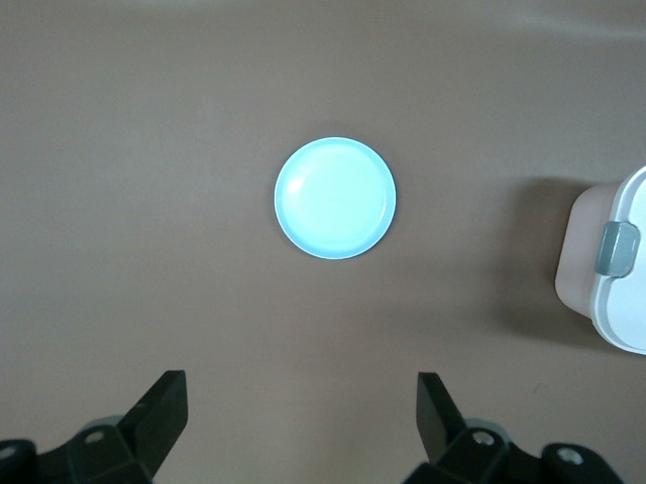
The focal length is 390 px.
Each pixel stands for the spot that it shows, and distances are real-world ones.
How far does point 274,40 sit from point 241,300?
411 mm

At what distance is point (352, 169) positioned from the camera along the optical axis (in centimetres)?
60.3

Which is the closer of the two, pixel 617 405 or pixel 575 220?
pixel 575 220

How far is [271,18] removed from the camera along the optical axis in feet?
1.953

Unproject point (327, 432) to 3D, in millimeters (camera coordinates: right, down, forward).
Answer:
(2, 311, 652)

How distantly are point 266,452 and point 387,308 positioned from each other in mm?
320

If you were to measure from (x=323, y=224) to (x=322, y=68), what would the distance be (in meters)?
0.241

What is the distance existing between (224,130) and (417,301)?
0.409 metres

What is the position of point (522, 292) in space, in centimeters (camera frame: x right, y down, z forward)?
(31.2, 7.4, 62.0)

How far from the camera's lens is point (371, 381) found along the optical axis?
0.642 metres

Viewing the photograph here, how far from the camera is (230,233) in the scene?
0.627m

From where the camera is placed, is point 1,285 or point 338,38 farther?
point 1,285

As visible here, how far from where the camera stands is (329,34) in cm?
59.5

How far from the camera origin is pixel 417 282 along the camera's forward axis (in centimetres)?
62.5

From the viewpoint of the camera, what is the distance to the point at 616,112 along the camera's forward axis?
59.1 cm

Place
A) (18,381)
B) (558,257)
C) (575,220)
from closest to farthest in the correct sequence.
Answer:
(575,220), (558,257), (18,381)

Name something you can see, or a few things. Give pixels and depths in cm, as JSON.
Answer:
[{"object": "light blue plate", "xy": [335, 198], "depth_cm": 60.9}, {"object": "white lidded box", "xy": [616, 273], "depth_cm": 45.8}]

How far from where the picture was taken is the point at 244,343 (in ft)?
2.109
